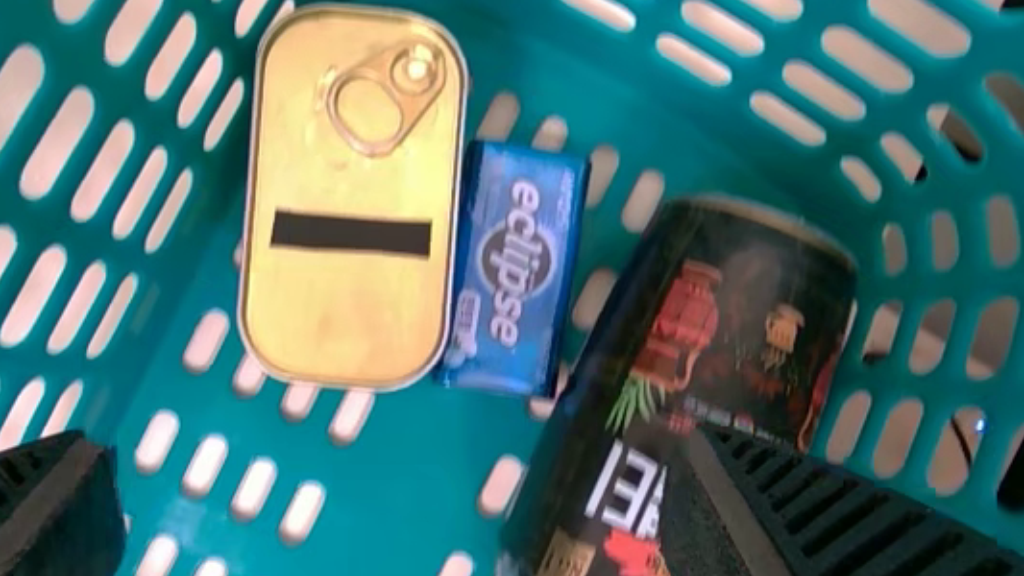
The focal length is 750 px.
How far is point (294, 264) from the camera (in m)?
0.203
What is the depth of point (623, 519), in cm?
19.2
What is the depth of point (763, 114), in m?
0.231
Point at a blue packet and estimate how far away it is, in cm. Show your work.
Position in the image: (488, 329)
Endpoints: (494, 390), (531, 149)
Apparent size = sqrt((531 - 494)^2 + (390 - 149)^2) = 244 px
Real size: about 7.5 cm
Distance from the camera = focal length * real size / apparent size = 750 * 7.5 / 244 = 23.1 cm
